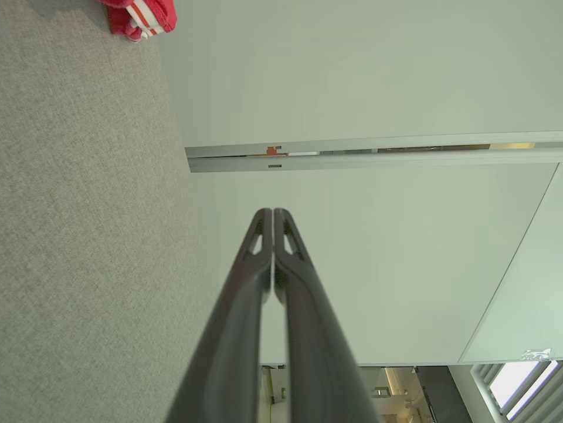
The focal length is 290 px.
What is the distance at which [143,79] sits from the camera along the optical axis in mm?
277

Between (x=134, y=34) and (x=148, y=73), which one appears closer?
(x=134, y=34)

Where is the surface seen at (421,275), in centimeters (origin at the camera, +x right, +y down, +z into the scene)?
(45.0, 20.4, 95.3)

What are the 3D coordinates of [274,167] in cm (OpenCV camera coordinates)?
(-1.8, -11.9, 75.3)

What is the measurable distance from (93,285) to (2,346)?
6.8 cm

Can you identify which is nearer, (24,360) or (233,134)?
(24,360)

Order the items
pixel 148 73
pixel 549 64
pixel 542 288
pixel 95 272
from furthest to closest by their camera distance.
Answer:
pixel 542 288, pixel 549 64, pixel 148 73, pixel 95 272

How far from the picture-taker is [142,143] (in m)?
0.273

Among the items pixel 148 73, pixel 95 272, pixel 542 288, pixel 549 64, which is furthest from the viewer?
pixel 542 288

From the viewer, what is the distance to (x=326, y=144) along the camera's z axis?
0.714m

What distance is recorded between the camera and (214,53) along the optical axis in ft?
1.963

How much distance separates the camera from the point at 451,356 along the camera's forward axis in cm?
119.9

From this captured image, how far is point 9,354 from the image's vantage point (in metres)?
0.140

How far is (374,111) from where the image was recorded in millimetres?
668

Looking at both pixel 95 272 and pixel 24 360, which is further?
pixel 95 272

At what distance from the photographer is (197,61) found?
1.993ft

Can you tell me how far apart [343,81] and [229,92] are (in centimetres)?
26.0

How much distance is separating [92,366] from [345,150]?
66.5 cm

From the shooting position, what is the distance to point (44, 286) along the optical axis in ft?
0.529

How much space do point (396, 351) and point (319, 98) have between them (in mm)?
1047

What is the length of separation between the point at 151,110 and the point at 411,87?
0.575 m

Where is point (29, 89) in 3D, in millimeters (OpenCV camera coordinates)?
(-145, -70, 148)

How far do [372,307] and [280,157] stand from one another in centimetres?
65.7
